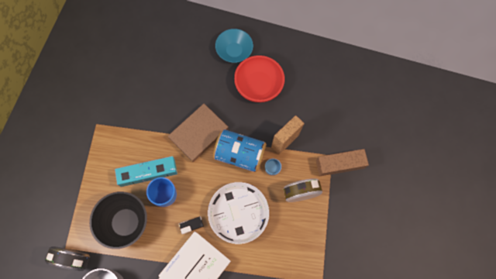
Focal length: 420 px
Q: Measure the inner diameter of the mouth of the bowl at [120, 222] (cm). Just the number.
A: 12
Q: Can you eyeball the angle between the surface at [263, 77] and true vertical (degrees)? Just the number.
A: 89
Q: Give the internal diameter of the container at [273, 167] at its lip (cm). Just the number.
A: 4
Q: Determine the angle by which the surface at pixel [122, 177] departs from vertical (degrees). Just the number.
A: 90
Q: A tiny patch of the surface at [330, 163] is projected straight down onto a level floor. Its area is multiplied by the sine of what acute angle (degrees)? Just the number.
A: 90
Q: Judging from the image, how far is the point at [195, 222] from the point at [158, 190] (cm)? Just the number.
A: 12
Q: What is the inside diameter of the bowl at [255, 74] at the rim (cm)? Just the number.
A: 12
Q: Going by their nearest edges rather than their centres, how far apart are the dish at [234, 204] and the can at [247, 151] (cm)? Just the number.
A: 3
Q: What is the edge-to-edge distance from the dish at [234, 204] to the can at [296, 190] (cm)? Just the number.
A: 4
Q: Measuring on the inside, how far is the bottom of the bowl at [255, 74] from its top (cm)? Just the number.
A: 3
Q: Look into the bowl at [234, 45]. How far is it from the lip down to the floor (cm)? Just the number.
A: 2
